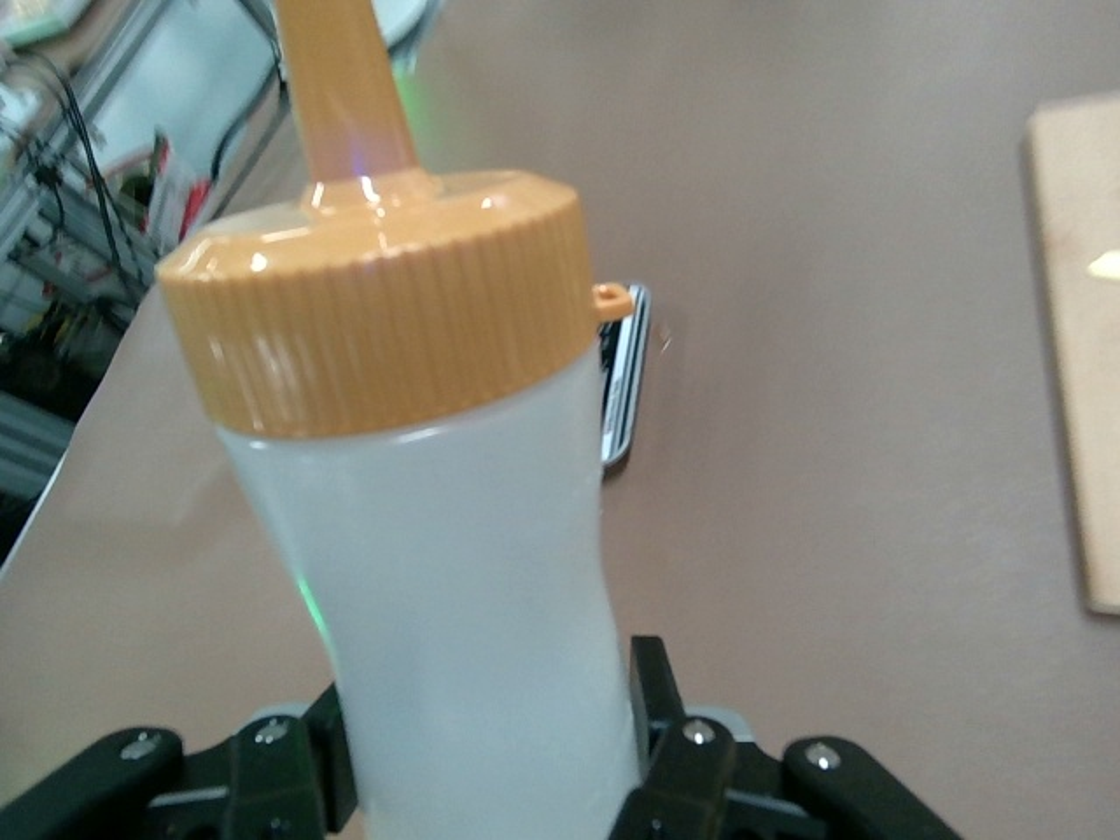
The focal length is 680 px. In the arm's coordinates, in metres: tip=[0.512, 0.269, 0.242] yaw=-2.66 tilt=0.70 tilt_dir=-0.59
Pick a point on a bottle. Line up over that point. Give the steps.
Bottle: pixel (387, 331)
Where the gripper would land: (519, 669)
Error right in the image: about 0.031 m, after correcting for the viewing angle (in raw pixels, the point is left of the landing spot)
Error up in the image: about 0.023 m
Image right, in the arm's axes = (cos(yaw), sin(yaw)) = (cos(-2.66), sin(-2.66)) = (-0.886, -0.463)
Image up, in the arm's axes = (-sin(yaw), cos(yaw)) = (0.463, -0.886)
Move = error right * image right + error up * image up = 0.031 * (-0.886, -0.463) + 0.023 * (0.463, -0.886) = (-0.017, -0.035) m
Goal = tip + move = (0.512, 0.269) + (-0.017, -0.035) = (0.495, 0.234) m
Distance to move = sqrt((-0.017)^2 + (-0.035)^2) = 0.039 m
Already lined up (within 0.02 m)? 0.039 >= 0.02, so no
